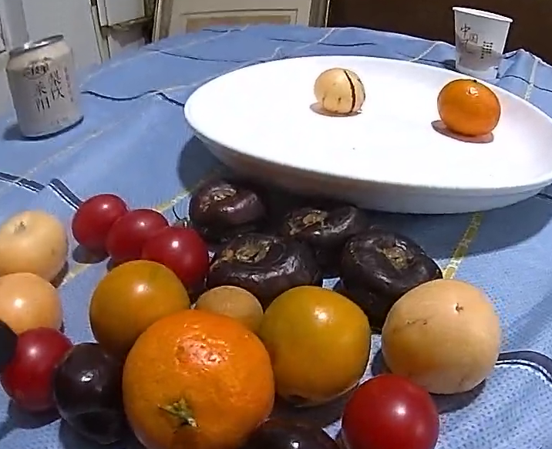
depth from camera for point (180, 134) approximately 369 mm
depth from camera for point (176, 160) approximately 328 mm
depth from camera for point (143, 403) approximately 116 mm
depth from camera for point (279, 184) approximately 237 mm
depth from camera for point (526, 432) approximately 134 mm
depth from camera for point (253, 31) approximately 740 mm
